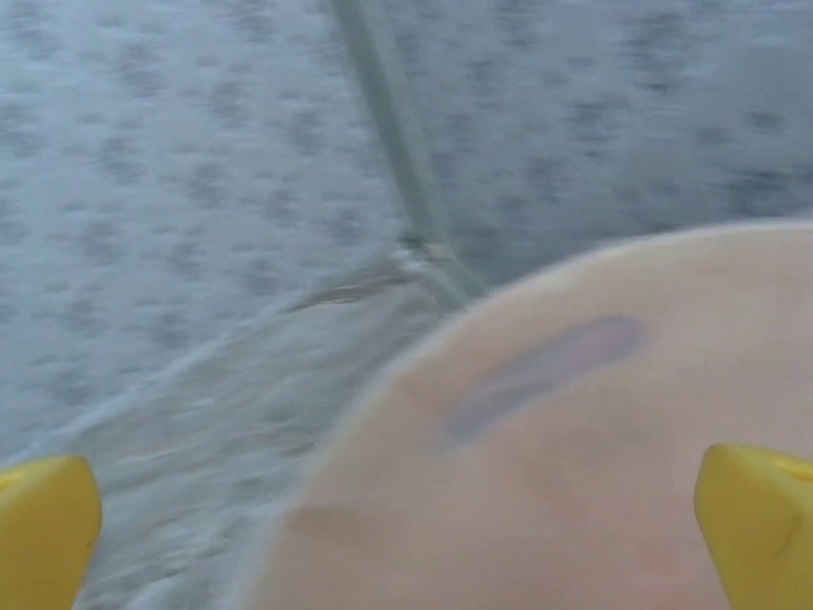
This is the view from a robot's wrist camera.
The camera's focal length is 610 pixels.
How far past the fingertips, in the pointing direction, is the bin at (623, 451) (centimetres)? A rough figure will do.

approx. 10 centimetres

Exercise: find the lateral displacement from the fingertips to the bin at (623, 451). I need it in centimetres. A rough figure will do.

right by 9 centimetres

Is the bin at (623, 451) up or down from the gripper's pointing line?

down

